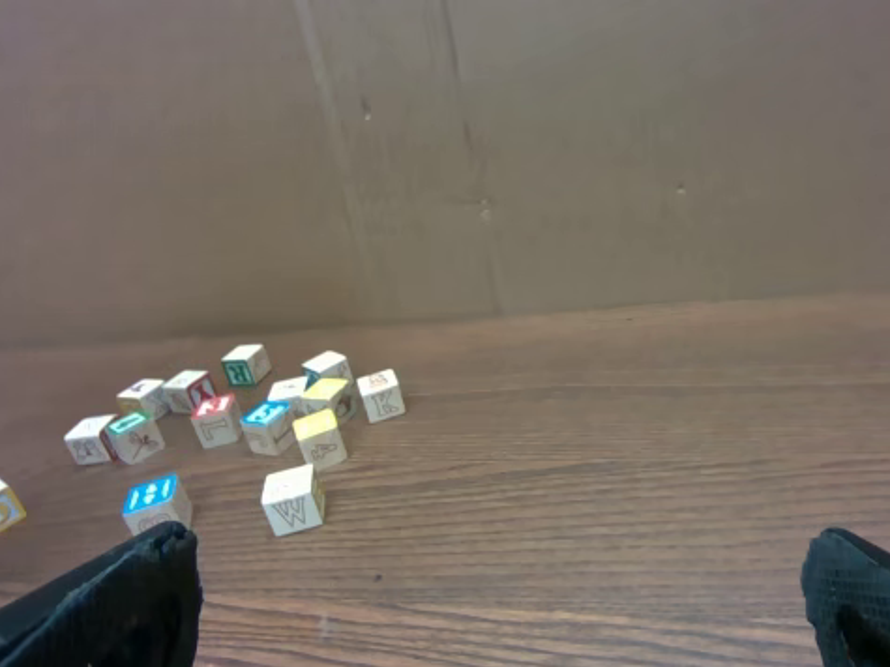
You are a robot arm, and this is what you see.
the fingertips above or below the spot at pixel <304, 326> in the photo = below
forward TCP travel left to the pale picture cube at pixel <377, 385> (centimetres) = 36
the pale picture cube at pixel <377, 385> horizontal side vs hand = left
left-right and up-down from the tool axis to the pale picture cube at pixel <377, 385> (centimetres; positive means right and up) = [-11, -17]
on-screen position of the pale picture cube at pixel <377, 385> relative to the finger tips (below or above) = above
